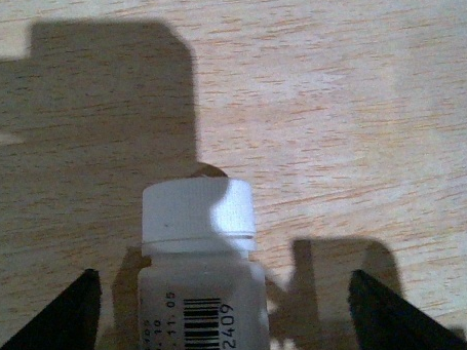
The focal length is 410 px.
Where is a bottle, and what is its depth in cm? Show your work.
Location: (201, 344)
Endpoints: (139, 307), (266, 305)
Apparent span = sqrt((266 - 139)^2 + (307 - 305)^2) = 127 px
True span: about 2.7 cm
Depth = focal length * true span / apparent span = 410 * 2.7 / 127 = 8.7 cm
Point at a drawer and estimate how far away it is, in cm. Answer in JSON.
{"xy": [324, 77], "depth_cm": 12.5}
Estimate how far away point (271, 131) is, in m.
0.12
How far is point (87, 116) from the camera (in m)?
0.12
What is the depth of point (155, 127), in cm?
12.0
